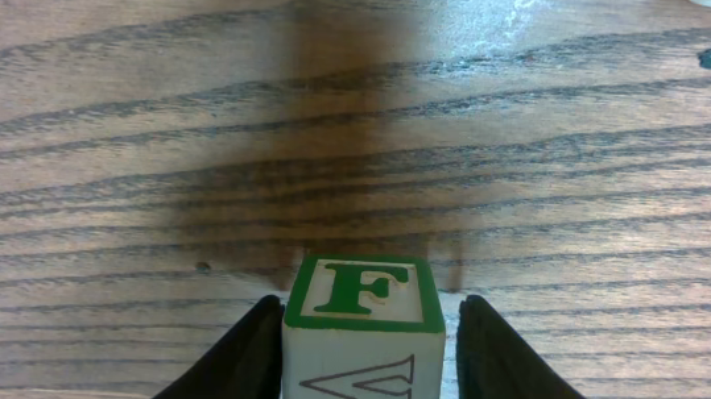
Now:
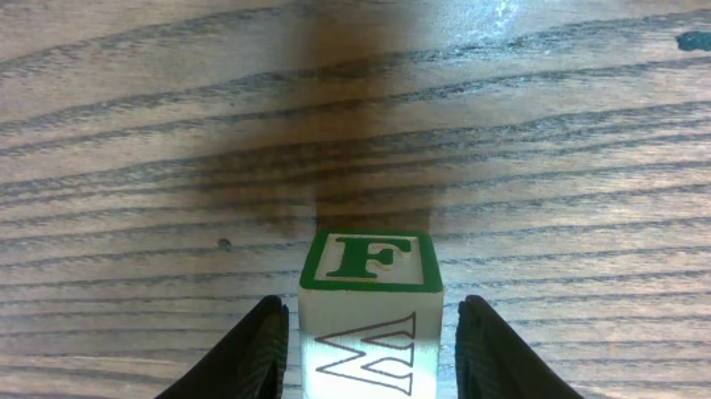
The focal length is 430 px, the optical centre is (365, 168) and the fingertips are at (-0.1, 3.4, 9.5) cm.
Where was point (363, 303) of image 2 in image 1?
[355, 343]
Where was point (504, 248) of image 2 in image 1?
[508, 276]
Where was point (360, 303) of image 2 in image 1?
[352, 343]
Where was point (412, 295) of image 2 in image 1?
[410, 335]
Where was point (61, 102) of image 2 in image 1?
[22, 108]
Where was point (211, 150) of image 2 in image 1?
[190, 165]
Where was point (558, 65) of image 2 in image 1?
[571, 80]
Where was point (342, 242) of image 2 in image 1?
[332, 270]
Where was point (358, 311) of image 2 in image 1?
[348, 352]
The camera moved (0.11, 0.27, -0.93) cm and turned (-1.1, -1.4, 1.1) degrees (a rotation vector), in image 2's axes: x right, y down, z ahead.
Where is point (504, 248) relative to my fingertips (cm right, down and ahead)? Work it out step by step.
In image 1: (508, 276)
Lens distortion: small
Without the rotation = (508, 276) rotated by (1.1, 1.4, -1.1) degrees = (521, 265)
Parallax in x = 521 - 504 = 17 px
Pixels from centre = 521 - 365 = 156 px
Depth = (focal length * move right - pixels from centre * move ahead) / parallax = (430 * 0.11 - 156 * (-0.93)) / 17 = (47.3 - (-145.08)) / 17 = 192.38 / 17 = 11.3 cm
Right of the camera = (x - centre x) * depth / focal length = (504 - 365) * 11.3 / 430 = 3.7 cm
Down from the camera = (y - centre y) * depth / focal length = (248 - 168) * 11.3 / 430 = 2.1 cm
Offset = (right, down, depth) - fingertips = (3.7, 2.1, 11.3) - (-0.1, 3.4, 9.5) = (3.8, -1.3, 1.8) cm
Would closing now pinch that exact spot? no
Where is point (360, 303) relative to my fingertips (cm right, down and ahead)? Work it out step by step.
In image 1: (352, 343)
Lens distortion: small
Without the rotation = (352, 343) rotated by (1.1, 1.4, -1.1) degrees = (366, 334)
Parallax in y = 334 - 303 = 31 px
Pixels from centre = 334 - 168 = 166 px
Depth = (focal length * move down - pixels from centre * move ahead) / parallax = (430 * 0.27 - 166 * (-0.93)) / 31 = (116.1 - (-154.38)) / 31 = 270.48 / 31 = 8.7 cm
Right of the camera = (x - centre x) * depth / focal length = (360 - 365) * 8.7 / 430 = -0.1 cm
Down from the camera = (y - centre y) * depth / focal length = (303 - 168) * 8.7 / 430 = 2.7 cm
Offset = (right, down, depth) - fingertips = (-0.1, 2.7, 8.7) - (-0.1, 3.4, 9.5) = (0.0, -0.7, -0.8) cm
Would closing now pinch that exact spot? yes
